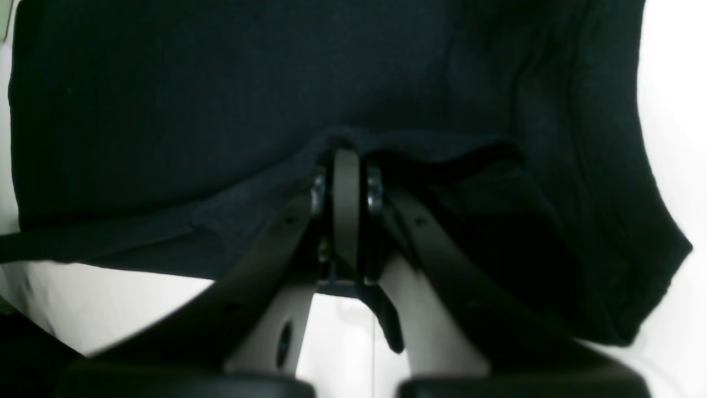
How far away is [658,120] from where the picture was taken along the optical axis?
0.143m

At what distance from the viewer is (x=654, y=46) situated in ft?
0.467

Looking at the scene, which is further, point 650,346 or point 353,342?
point 353,342

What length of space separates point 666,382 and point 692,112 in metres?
0.136

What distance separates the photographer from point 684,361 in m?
0.149

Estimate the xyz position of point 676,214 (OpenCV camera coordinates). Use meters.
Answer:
(0.154, 0.007, 0.142)

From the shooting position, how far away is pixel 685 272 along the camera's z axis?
0.468 feet

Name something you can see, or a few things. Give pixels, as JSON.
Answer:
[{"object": "black cloth", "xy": [348, 96]}]

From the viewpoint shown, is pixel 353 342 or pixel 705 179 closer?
pixel 705 179

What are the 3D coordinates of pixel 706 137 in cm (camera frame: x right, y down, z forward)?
(16.6, -2.9, 13.9)

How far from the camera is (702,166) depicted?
0.462ft

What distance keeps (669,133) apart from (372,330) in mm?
196

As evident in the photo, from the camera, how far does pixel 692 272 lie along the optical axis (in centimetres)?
14.3

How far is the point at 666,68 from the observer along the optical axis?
0.466 feet

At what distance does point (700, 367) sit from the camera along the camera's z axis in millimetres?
146

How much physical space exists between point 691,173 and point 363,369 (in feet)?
0.706
